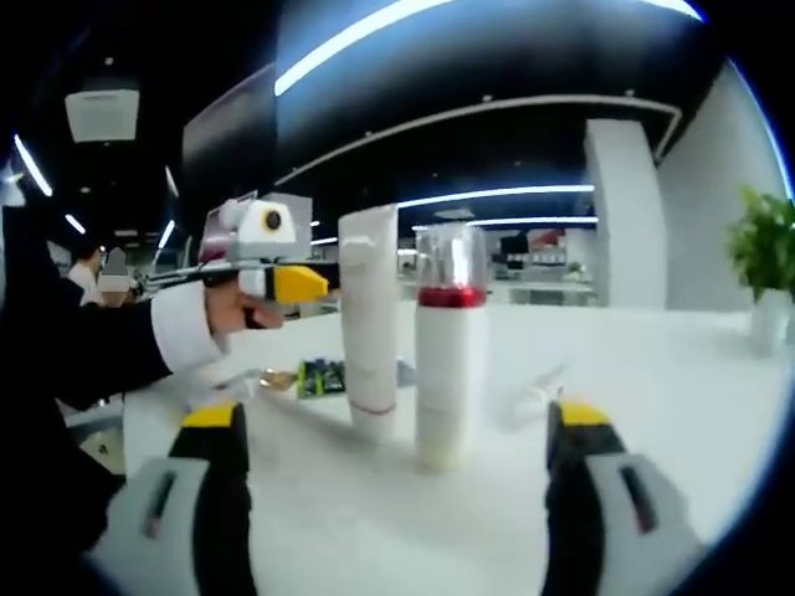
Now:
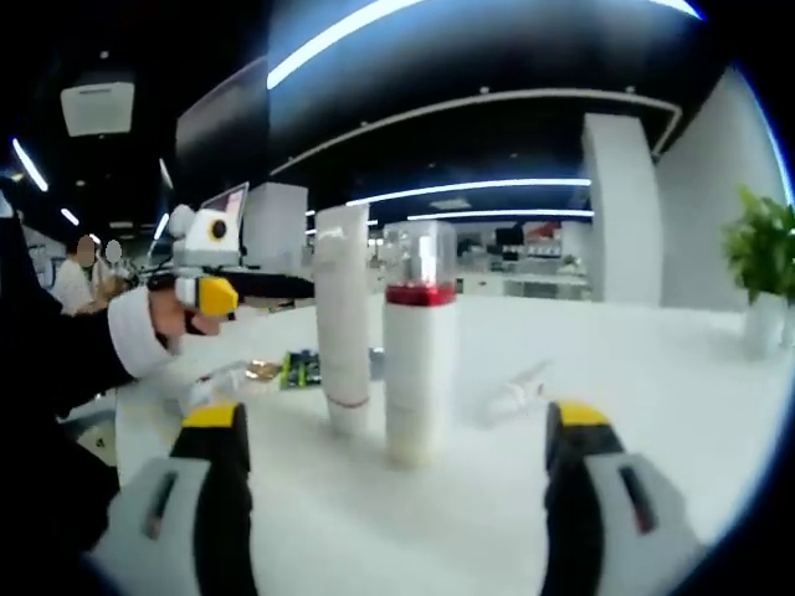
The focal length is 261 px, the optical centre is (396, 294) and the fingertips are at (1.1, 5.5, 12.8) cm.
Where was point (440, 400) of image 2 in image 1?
[470, 402]
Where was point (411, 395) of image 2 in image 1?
[444, 397]
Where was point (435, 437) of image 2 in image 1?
[466, 439]
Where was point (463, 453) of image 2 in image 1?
[492, 455]
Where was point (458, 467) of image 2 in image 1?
[488, 468]
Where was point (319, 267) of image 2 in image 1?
[348, 271]
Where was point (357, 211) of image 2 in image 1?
[386, 214]
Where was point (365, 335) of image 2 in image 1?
[393, 341]
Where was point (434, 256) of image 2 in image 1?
[466, 258]
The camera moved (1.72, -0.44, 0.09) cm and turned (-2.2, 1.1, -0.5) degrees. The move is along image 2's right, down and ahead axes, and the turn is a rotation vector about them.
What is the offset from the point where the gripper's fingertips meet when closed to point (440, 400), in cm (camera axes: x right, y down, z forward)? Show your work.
In image 1: (470, 402)
Lens distortion: too large to triangulate
Depth by eye ≈ 15.7 cm
Right of the camera ≈ 2.8 cm
Down from the camera ≈ 6.9 cm
Offset = (right, down, depth) − fingertips = (2.8, 6.9, 15.7) − (1.1, 5.5, 12.8) = (1.7, 1.4, 2.9) cm
Between the fingers? no
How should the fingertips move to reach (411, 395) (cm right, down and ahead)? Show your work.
In image 1: (444, 397)
Lens distortion: too large to triangulate
Depth by eye ≈ 15.5 cm
Right of the camera ≈ 1.0 cm
Down from the camera ≈ 6.4 cm
Offset = (right, down, depth) − fingertips = (1.0, 6.4, 15.5) − (1.1, 5.5, 12.8) = (-0.1, 0.9, 2.7) cm
Between the fingers? no
